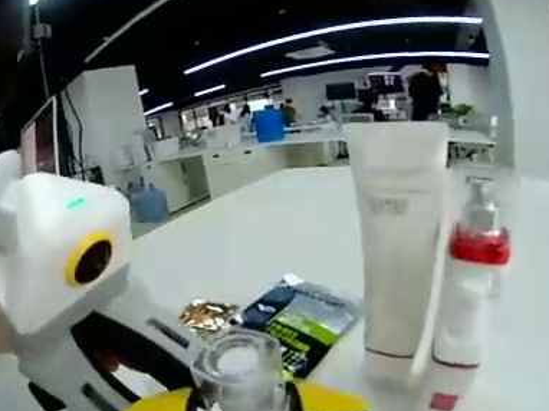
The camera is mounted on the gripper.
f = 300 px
Question: State how much farther from the camera point (x=145, y=222) is than point (x=276, y=309).
Answer: 317.8 centimeters

